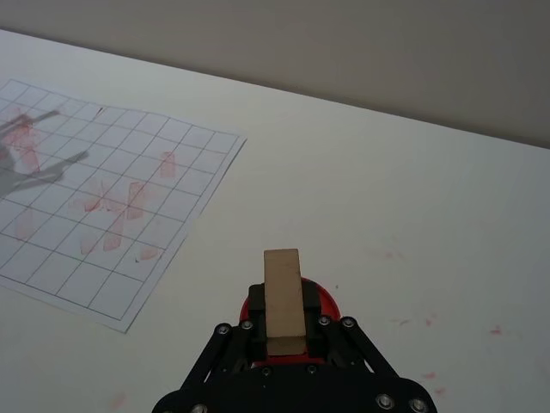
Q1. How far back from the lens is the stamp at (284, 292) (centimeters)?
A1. 15.5

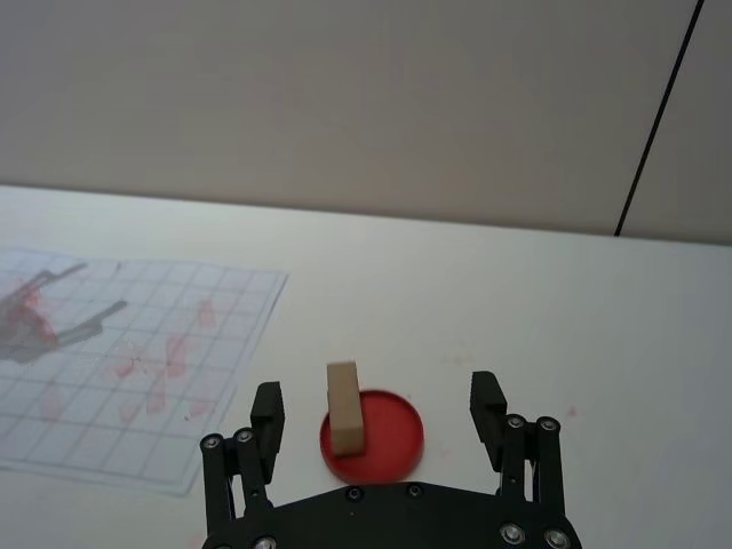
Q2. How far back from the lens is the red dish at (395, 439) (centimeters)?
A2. 27.6

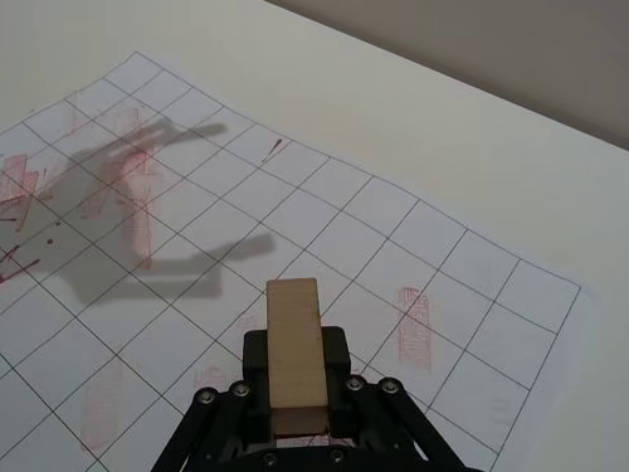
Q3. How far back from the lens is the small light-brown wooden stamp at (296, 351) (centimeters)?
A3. 15.6

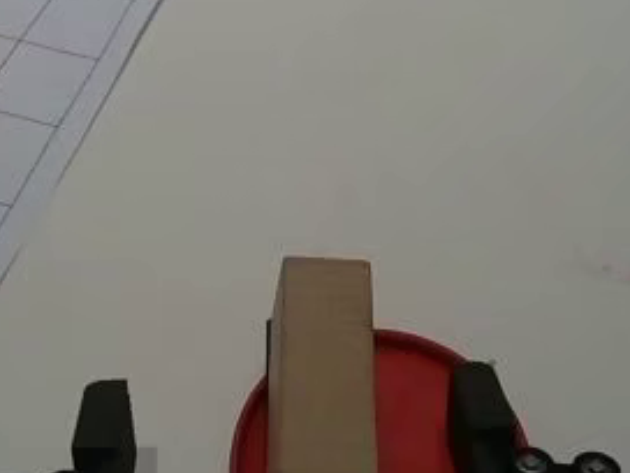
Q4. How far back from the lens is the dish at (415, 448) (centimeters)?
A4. 20.3

